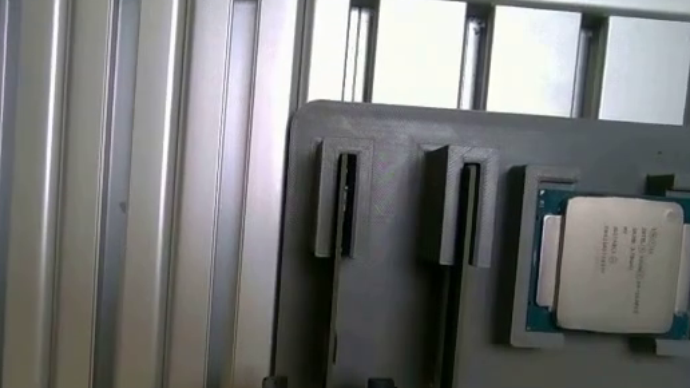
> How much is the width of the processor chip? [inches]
It's about 1.5 inches across.
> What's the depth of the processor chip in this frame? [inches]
Its depth is about 6.4 inches.
